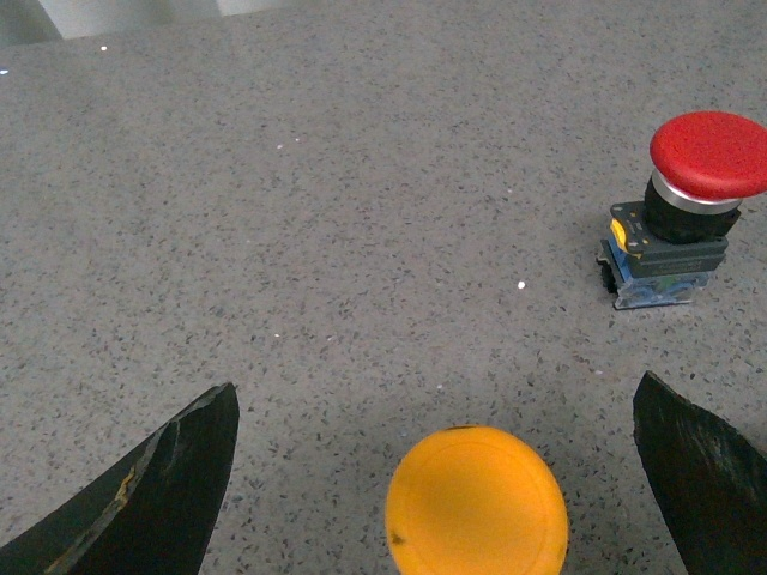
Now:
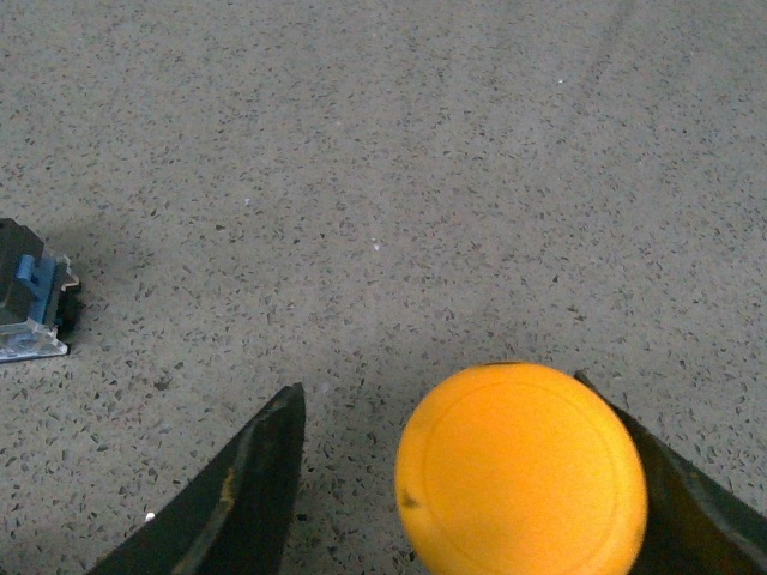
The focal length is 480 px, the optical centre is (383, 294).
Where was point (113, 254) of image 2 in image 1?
hidden
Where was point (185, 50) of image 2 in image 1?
[623, 70]
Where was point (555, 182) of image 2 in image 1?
out of view
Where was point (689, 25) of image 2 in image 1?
out of view
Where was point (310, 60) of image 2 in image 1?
[735, 68]
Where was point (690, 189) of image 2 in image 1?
out of view
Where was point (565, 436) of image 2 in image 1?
moved
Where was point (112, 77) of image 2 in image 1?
[578, 95]
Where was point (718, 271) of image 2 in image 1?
out of view
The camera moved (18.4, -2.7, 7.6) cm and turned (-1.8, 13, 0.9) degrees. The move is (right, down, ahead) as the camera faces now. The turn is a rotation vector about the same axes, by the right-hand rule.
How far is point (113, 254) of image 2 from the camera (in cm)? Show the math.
Match in image 1: hidden, so can't triangulate
Depth ≈ 17.5 cm
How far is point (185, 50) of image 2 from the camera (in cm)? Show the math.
Match in image 1: (623, 70)
Lens distortion: small
With the camera's turn undone = (623, 70) rotated by (1.8, -13, -0.9) degrees = (498, 68)
Disparity in x = 498 - 185 = 313 px
Pixels from centre = 498 - 383 = 115 px
Depth = (focal length * move right - pixels from centre * move ahead) / disparity = (480 * 18.4 - 115 * 7.6) / 313 = (8832 - 874) / 313 = 7958 / 313 = 25.4 cm
